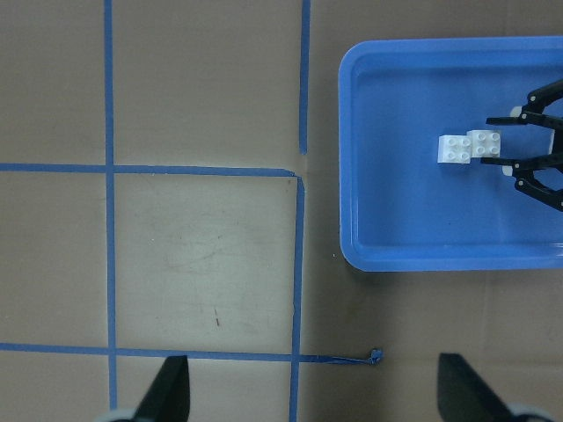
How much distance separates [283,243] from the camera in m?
0.513

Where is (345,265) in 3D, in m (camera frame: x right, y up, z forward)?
(0.076, -0.069, 0.513)

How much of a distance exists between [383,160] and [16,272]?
0.491 metres

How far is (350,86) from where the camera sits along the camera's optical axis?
46.2 cm

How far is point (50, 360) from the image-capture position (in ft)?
1.762

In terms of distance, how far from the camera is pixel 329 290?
517mm

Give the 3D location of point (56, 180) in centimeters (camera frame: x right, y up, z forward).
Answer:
(-28.9, 3.8, 51.3)

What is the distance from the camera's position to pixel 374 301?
51.7 cm

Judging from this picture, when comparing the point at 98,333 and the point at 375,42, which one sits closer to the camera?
the point at 375,42

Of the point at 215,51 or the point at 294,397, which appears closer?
the point at 215,51

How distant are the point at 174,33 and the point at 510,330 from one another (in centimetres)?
55.8

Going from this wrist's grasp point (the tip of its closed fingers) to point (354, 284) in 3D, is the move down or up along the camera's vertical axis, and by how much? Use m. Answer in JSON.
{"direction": "down", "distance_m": 0.035}

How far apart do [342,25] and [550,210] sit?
1.116 feet

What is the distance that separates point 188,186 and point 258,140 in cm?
10.5

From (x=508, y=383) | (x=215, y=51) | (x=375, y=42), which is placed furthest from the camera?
(x=508, y=383)

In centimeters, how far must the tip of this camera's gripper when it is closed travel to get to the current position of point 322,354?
38.9

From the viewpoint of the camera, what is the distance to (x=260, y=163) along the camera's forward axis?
1.653ft

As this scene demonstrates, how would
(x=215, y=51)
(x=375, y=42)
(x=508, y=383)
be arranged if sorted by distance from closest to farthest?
(x=375, y=42)
(x=215, y=51)
(x=508, y=383)

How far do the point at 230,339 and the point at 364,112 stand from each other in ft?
1.097

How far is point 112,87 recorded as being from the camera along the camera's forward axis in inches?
19.67

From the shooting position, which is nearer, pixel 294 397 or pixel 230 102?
pixel 230 102

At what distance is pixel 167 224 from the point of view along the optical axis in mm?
515

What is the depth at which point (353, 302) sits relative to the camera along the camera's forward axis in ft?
1.700

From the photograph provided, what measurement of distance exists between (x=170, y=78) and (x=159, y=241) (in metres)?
0.202

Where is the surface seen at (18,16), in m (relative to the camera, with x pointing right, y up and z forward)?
(-0.326, 0.238, 0.494)

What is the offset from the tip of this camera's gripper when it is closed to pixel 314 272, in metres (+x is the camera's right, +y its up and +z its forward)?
(0.025, -0.021, 0.355)

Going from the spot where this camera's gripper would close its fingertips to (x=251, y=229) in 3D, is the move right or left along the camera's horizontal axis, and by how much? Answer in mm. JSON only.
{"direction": "left", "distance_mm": 55}
